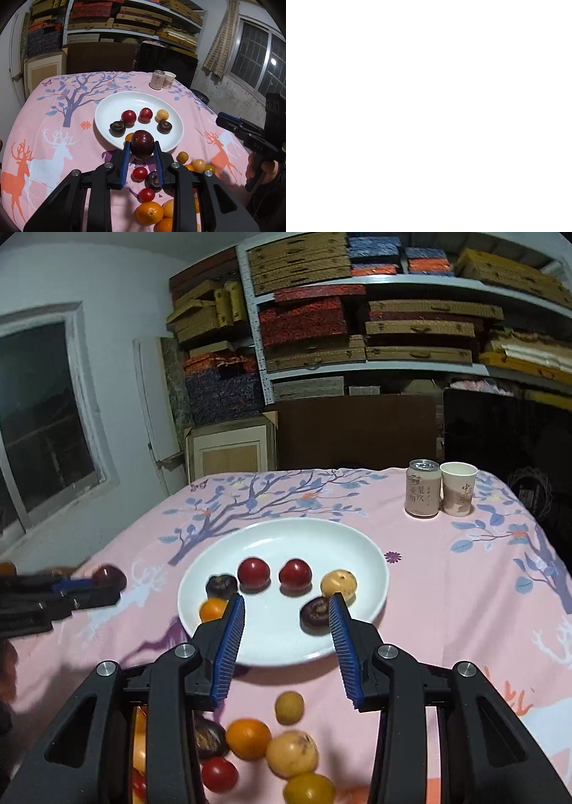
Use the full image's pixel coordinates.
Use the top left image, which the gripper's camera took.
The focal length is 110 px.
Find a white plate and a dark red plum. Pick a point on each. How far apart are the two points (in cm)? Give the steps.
White plate: pixel (111, 107), depth: about 33.3 cm
Dark red plum: pixel (142, 147), depth: about 10.8 cm
Difference across the image: about 11.4 cm
Depth difference = 33.3 - 10.8 = 22.5 cm
Distance = sqrt(difference across the image^2 + depth difference^2) = sqrt(11.4^2 + 22.5^2) = 25.2 cm
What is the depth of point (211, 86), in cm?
138.2
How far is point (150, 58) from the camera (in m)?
1.208
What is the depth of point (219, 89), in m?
1.270
